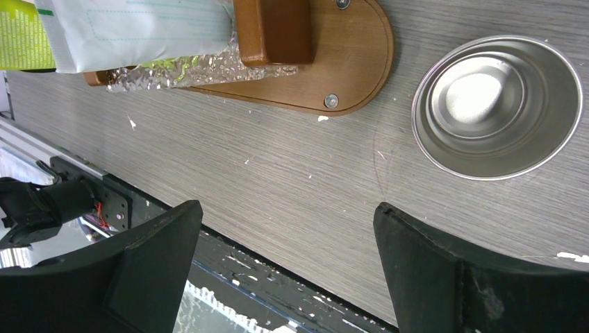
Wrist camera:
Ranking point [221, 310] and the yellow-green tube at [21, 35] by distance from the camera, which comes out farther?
point [221, 310]

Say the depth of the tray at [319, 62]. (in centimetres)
25.0 cm

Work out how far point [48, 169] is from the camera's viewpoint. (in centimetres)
54.3 cm

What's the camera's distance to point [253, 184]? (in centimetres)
35.5 cm

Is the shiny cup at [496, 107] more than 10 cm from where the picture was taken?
yep

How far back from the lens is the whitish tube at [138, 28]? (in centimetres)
14.8 cm

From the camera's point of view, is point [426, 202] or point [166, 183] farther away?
point [166, 183]

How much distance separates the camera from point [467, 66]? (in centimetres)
22.4 cm

